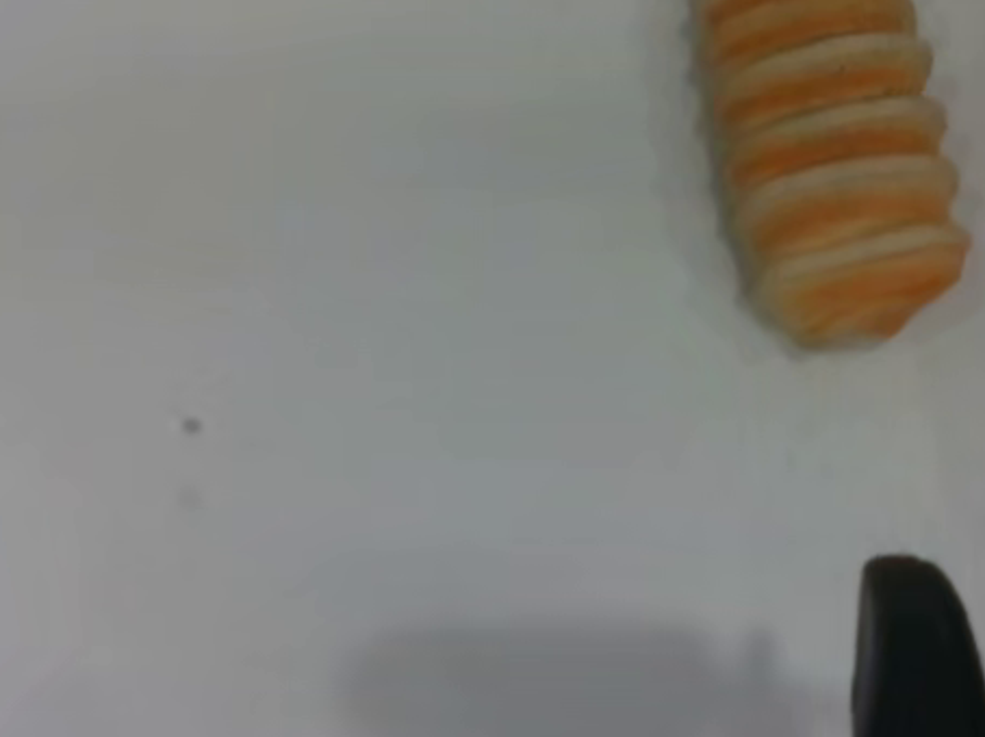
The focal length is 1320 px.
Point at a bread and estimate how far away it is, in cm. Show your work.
Pixel: (838, 180)
Opposite edges: (712, 112), (928, 74)
Span in pixels = sqrt((928 - 712)**2 + (112 - 74)**2) = 219 px
Actual span ~ 6.1 cm
Depth = focal length * actual span / span in pixels = 1320 * 6.1 / 219 = 36.8 cm
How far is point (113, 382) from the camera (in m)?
0.367
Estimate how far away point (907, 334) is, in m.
0.383
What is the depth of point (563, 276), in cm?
38.2
